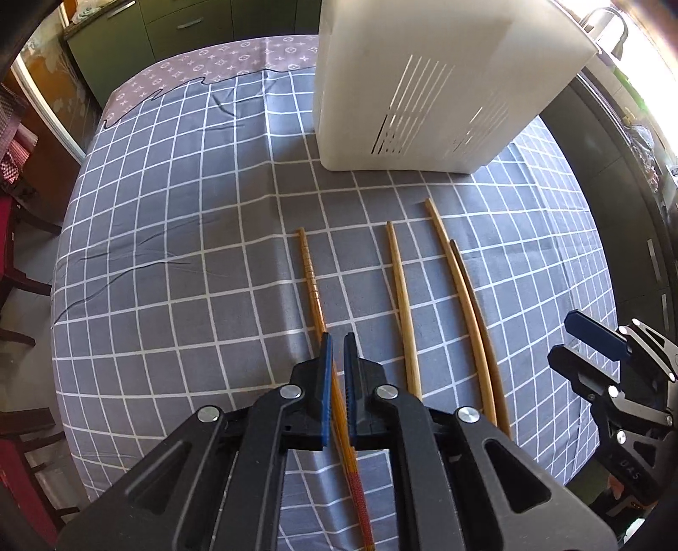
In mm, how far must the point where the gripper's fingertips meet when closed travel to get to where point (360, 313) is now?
25

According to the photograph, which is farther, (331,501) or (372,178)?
(372,178)

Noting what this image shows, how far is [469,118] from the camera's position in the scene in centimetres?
11.6

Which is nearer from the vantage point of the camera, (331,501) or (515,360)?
(331,501)

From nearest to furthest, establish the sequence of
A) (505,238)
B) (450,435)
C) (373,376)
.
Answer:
(450,435), (373,376), (505,238)

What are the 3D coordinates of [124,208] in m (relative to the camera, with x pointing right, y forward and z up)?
(-0.156, 0.140, 0.051)

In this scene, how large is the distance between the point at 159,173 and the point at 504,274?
26.9cm

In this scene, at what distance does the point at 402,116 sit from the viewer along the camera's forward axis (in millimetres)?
116

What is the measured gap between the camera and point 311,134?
0.565ft

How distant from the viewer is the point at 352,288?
148 mm

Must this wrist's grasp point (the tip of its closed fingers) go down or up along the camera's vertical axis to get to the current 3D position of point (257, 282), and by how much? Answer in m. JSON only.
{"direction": "up", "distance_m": 0.032}

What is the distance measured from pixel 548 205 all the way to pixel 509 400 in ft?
0.65

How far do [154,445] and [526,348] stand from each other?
0.27 metres

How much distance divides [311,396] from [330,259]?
87mm

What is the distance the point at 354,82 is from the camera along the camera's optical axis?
9.2 centimetres

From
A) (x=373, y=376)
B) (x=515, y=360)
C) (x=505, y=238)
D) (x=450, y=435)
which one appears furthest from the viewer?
(x=505, y=238)

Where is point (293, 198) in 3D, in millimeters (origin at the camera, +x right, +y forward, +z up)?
(-27, 157, 50)

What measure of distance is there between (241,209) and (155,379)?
0.12 meters

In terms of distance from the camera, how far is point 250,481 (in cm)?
4.5

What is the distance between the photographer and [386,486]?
0.12 meters

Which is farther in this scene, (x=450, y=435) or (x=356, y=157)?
(x=356, y=157)

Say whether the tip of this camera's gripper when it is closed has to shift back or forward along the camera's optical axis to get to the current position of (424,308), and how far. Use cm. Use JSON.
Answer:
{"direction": "forward", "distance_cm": 2.1}

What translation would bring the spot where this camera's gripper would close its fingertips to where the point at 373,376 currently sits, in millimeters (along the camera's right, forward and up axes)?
(14, -41, -1)

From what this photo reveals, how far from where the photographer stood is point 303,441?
6.7 centimetres

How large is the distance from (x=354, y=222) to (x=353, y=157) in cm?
4.2

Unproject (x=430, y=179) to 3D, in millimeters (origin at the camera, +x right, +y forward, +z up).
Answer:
(70, 177, 73)

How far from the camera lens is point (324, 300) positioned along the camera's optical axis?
0.473 ft
